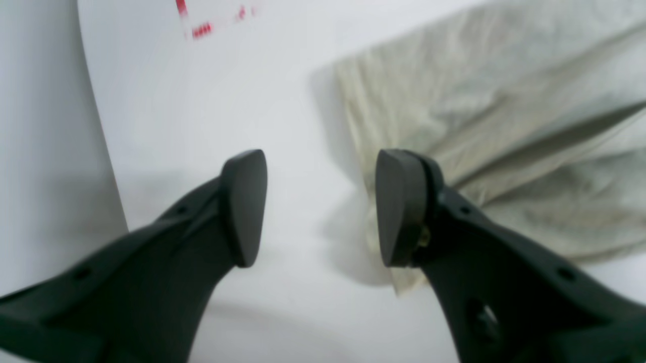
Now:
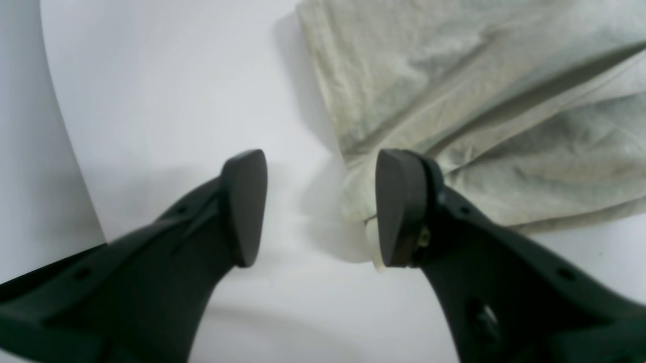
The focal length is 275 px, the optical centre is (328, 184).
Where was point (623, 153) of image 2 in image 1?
[621, 202]
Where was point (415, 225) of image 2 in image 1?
on the gripper
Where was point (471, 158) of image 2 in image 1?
[485, 200]
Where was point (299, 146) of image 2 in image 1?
[328, 181]
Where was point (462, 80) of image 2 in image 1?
[477, 133]
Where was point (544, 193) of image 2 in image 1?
[552, 234]
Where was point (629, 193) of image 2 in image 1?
[628, 238]
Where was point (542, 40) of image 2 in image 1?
[547, 103]
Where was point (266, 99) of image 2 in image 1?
[300, 138]
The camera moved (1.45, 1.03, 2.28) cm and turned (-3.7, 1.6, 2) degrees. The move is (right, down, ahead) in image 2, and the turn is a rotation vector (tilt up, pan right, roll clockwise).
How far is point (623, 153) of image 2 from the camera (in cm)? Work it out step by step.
Match in image 1: (621, 202)
Lens distortion: too large to triangulate
Estimated depth ≈ 13.4 cm
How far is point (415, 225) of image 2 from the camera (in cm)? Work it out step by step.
Match in image 1: it moves with the camera, so can't triangulate
Estimated depth ≈ 8.0 cm
